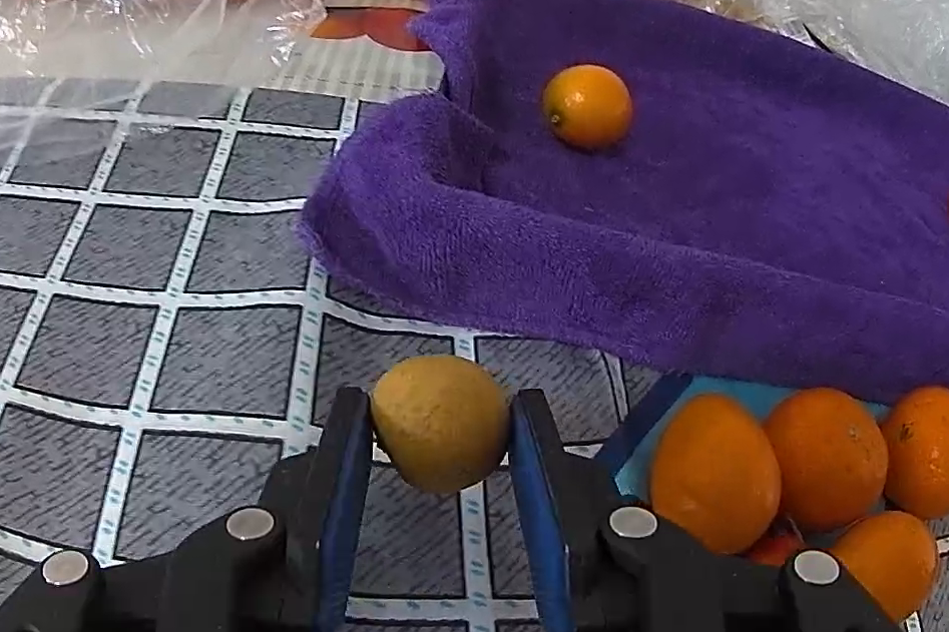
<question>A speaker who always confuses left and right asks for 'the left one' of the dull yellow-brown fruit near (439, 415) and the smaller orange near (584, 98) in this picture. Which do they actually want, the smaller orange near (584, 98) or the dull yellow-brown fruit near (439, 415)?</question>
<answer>the smaller orange</answer>
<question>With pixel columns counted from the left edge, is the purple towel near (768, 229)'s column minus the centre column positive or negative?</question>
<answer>positive</answer>
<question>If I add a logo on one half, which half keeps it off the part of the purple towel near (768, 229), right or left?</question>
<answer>left</answer>
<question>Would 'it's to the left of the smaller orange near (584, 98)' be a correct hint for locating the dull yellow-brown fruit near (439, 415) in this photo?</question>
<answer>yes</answer>
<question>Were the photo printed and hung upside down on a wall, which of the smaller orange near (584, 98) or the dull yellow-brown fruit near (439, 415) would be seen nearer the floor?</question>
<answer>the smaller orange</answer>
